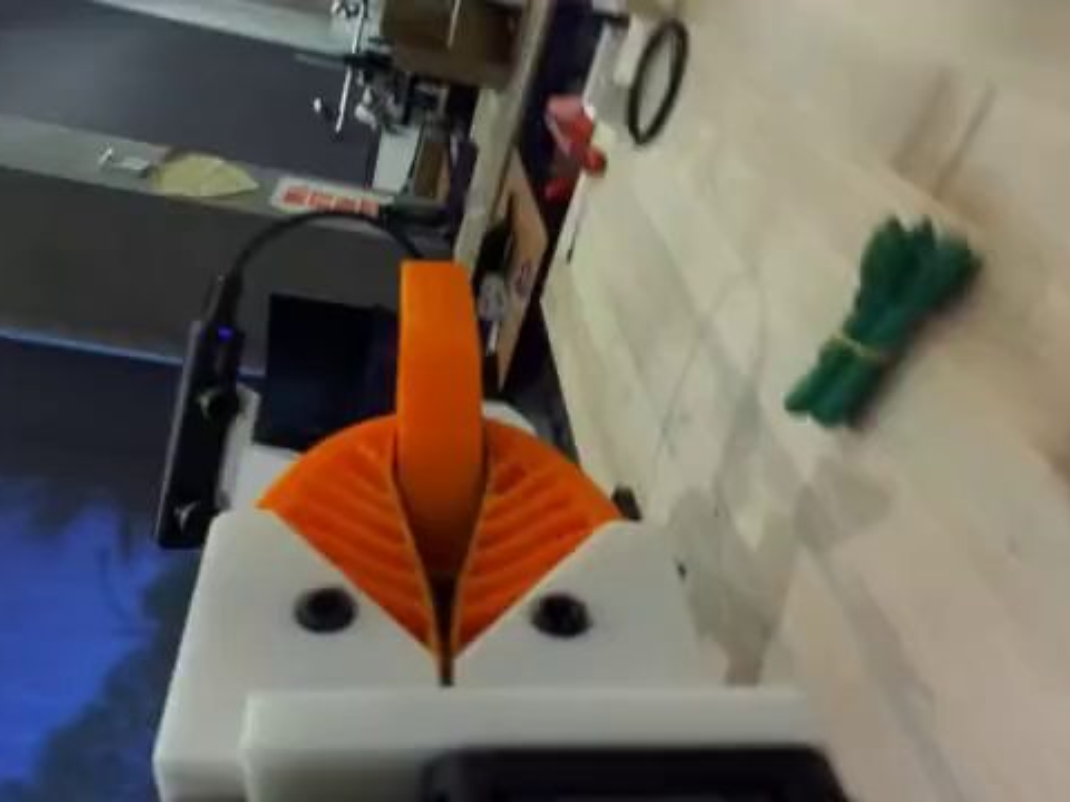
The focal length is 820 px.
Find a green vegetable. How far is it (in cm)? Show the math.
Position in the image: (883, 317)
Endpoints: (833, 425), (937, 228)
Span in the image = √((937 − 833)² + (425 − 228)²) = 223 px
True span ≈ 8.9 cm
Distance = focal length × true span / span in the image = 820 × 8.9 / 223 = 32.7 cm
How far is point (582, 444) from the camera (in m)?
0.735
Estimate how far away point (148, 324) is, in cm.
334.9
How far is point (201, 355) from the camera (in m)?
0.425
